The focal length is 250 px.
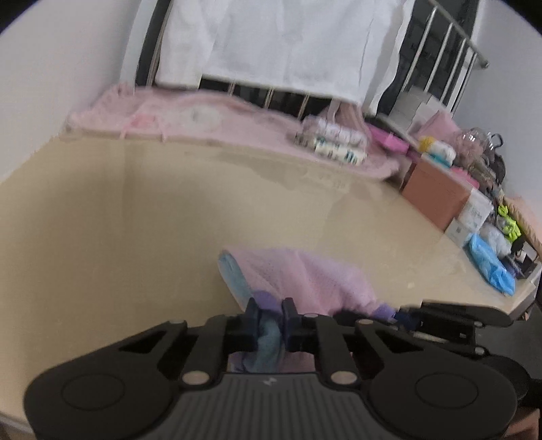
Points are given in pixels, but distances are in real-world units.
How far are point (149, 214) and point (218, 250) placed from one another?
3.38 inches

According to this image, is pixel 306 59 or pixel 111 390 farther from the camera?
pixel 306 59

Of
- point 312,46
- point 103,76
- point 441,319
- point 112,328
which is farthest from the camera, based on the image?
point 312,46

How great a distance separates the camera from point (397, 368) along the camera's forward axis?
60 millimetres

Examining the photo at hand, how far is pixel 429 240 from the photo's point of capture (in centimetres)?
45.5

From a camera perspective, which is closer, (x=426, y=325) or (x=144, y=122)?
(x=426, y=325)

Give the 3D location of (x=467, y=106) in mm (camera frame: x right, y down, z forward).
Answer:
(1040, -740, 877)

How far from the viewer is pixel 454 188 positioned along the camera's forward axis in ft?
1.666

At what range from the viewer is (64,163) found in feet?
0.856

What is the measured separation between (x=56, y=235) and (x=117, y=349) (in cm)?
18.3

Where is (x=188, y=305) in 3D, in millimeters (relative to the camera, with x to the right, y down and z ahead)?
(-61, 43, 173)

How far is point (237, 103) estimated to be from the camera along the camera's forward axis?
68.6 cm

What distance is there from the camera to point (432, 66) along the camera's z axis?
2.488 feet

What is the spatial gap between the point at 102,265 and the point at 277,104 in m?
0.823

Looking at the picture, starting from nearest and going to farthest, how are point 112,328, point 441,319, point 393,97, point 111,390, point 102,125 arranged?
point 111,390 < point 112,328 < point 441,319 < point 102,125 < point 393,97

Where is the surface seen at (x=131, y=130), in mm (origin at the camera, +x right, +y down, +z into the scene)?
(-274, -224, 399)

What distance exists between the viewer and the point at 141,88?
0.584 metres

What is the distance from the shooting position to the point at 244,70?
0.622 meters

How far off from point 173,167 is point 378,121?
82.4 cm

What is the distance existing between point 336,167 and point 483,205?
1.319 ft

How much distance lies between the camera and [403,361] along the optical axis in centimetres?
6.3

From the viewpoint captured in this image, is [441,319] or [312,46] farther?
[312,46]

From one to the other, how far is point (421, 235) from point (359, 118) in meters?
0.482
